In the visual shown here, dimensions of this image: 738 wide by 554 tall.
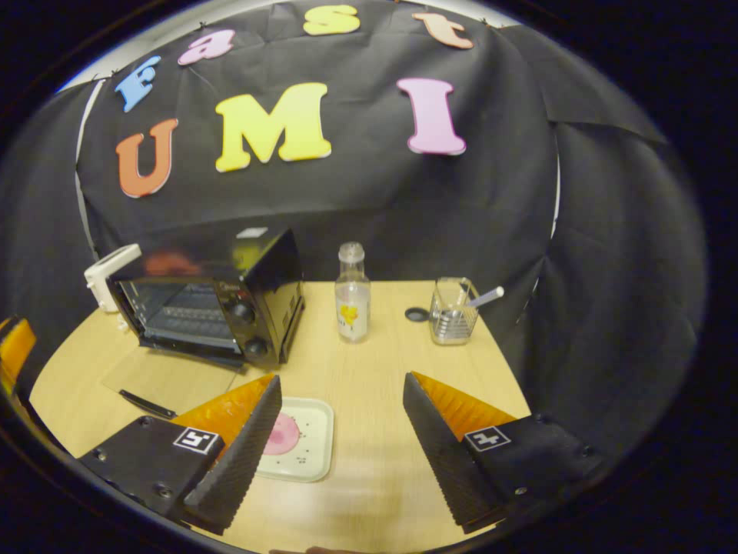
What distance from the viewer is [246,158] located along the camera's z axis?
0.56 metres

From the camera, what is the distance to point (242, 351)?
1.084ft

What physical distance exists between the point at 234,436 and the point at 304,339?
38.4 cm

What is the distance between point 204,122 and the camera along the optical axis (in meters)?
0.48

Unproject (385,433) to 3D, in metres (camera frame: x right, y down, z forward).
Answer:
(0.030, 0.236, 0.266)

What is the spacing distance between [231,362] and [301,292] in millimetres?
230

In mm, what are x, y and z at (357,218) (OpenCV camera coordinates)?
(-28, -183, 667)

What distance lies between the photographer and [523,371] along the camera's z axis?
74.6 cm

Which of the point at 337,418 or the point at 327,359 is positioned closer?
the point at 337,418

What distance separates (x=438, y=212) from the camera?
0.66 meters

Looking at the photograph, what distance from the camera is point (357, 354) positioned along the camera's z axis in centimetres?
41.2

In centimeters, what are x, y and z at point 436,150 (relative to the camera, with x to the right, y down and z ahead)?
(19.5, -39.0, 57.5)

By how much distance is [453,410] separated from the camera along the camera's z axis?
9.7 cm

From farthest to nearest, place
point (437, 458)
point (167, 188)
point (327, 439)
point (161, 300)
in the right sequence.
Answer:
point (167, 188)
point (161, 300)
point (327, 439)
point (437, 458)

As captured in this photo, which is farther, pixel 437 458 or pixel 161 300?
pixel 161 300

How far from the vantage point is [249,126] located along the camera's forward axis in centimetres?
51.9

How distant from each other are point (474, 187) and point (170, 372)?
3.019 feet

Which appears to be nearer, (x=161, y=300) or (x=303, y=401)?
(x=303, y=401)

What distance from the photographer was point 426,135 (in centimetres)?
55.5

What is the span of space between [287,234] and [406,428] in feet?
1.39

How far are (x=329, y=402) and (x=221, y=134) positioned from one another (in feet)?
2.67

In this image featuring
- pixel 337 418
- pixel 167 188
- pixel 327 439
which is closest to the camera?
pixel 327 439

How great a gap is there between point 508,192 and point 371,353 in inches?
25.22
